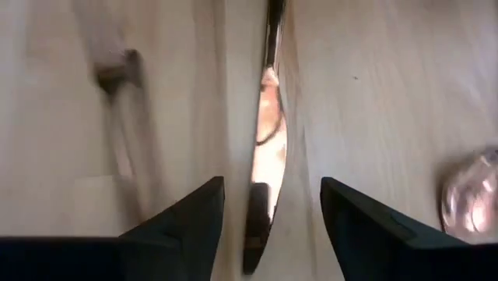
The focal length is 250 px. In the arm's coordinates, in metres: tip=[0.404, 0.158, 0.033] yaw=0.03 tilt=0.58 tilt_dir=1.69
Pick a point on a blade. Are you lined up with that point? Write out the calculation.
Blade: at (267, 124)
Where the gripper would land: (271, 188)
Gap right in the picture ≈ -0.002 m
Gap up in the picture ≈ 0.039 m
Picture right, in the arm's axes = (cos(yaw), sin(yaw)) = (cos(0.03), sin(0.03)) = (1.000, 0.030)
Picture up, in the arm's axes = (-sin(yaw), cos(yaw)) = (-0.030, 1.000)
Move = gap right · picture right + gap up · picture up = -0.002 · (1.000, 0.030) + 0.039 · (-0.030, 1.000) = (-0.003, 0.039) m
New position = tip + move = (0.404, 0.158) + (-0.003, 0.039) = (0.401, 0.197) m
Distance to move = √((-0.003)² + 0.039²) = 0.039 m
Lined up (within 0.02 m)? 0.039 ≥ 0.02, so no
